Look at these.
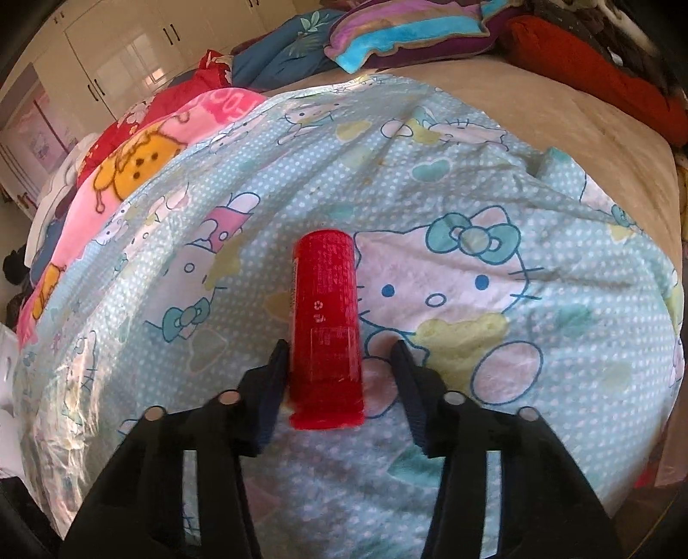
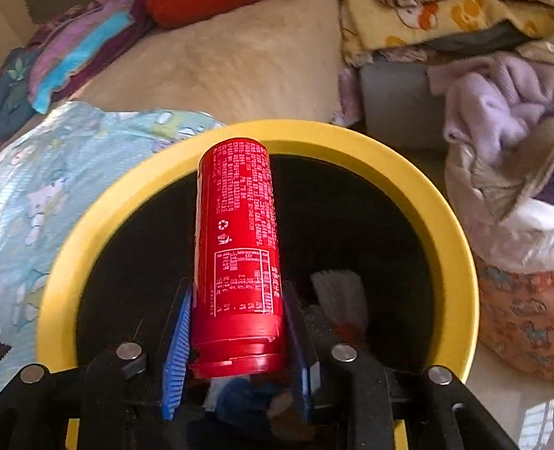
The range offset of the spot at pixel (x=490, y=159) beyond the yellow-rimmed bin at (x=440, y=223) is 0.18 metres.
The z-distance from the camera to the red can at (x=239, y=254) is 0.11 metres.
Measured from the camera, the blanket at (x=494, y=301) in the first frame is 0.10 metres away.
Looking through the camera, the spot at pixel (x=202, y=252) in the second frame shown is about 0.11 metres away.
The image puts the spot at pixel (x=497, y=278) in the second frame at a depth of 0.38 metres.
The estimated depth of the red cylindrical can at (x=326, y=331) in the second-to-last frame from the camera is 0.11 metres.
